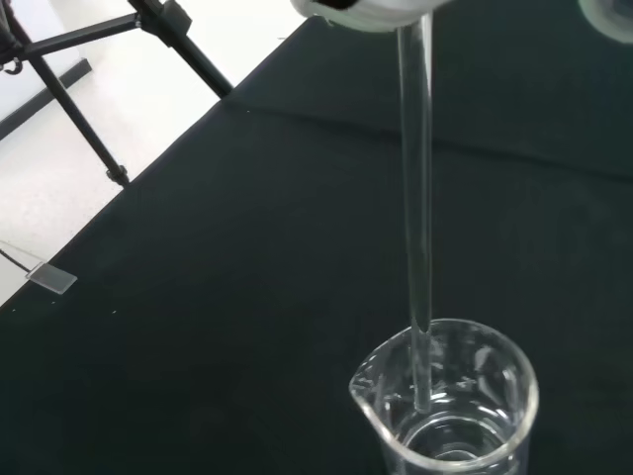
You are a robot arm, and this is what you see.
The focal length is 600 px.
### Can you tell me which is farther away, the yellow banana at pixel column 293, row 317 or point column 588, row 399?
I can't find the yellow banana in this picture.

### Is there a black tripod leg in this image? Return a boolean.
True

